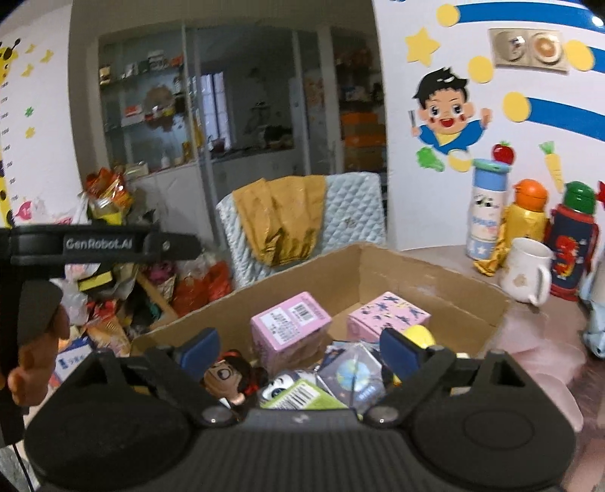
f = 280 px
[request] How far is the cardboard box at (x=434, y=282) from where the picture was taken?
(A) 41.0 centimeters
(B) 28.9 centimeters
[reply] (B) 28.9 centimeters
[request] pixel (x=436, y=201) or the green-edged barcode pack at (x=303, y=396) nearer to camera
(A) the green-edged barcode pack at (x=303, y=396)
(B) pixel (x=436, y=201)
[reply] (A) the green-edged barcode pack at (x=303, y=396)
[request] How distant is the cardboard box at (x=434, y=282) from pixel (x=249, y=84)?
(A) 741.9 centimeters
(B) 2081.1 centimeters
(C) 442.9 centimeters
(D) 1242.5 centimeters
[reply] (C) 442.9 centimeters
